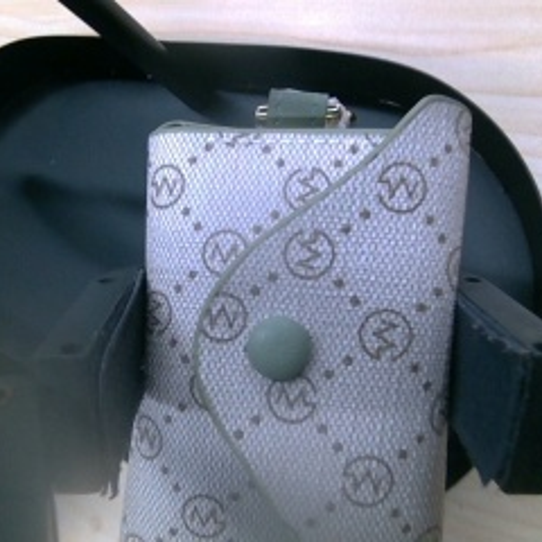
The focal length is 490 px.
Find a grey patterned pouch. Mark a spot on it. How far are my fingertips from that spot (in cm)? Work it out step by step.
Where the fingertips would meet: at (277, 299), depth ≈ 11.2 cm
Grey patterned pouch: at (303, 339), depth ≈ 7.2 cm
Ahead = object depth − fingertip depth = 7.2 − 11.2 = -4.0 cm
Right of the fingertips ≈ 0.1 cm
Down from the fingertips ≈ 0.4 cm
Total distance = √(ahead² + right² + down²) = √((-4.0)² + 0.1² + 0.4²) = 4.0 cm
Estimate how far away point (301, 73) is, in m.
0.177
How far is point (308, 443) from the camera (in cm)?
7.4
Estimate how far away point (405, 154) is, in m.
0.070
